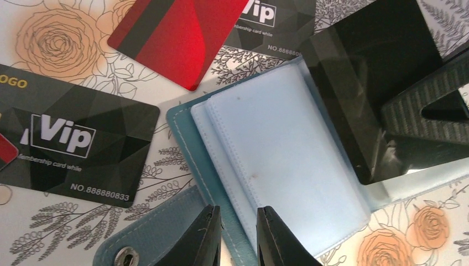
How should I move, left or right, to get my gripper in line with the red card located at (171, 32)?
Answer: left
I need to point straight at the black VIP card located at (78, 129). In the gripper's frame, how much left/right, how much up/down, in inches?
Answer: 3.2in to the left, 0.9in up
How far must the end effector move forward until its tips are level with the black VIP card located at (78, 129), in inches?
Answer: about 1.4in
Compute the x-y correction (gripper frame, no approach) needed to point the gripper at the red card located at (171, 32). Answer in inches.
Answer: 1.5in to the left, 2.6in up
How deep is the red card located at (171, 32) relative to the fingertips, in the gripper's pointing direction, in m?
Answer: about 0.075m
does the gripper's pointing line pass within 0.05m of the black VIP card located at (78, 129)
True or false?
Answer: false
